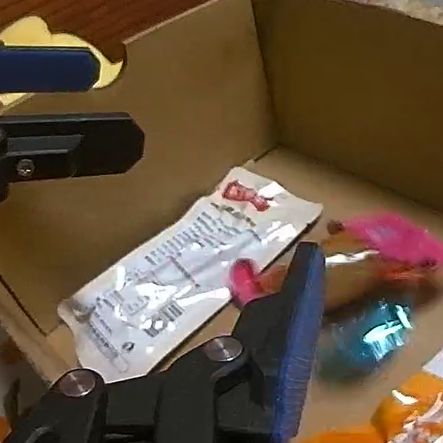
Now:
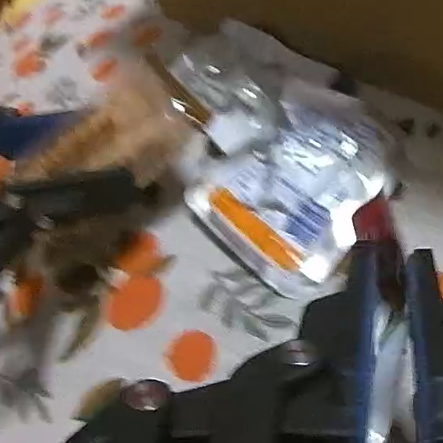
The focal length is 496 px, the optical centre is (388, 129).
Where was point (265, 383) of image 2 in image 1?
on the gripper
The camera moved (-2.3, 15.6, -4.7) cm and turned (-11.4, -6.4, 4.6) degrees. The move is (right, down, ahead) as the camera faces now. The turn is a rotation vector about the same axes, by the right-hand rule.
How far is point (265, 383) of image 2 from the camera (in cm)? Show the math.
Same point in image 1: it moves with the camera, so can't triangulate
Depth: about 7.1 cm
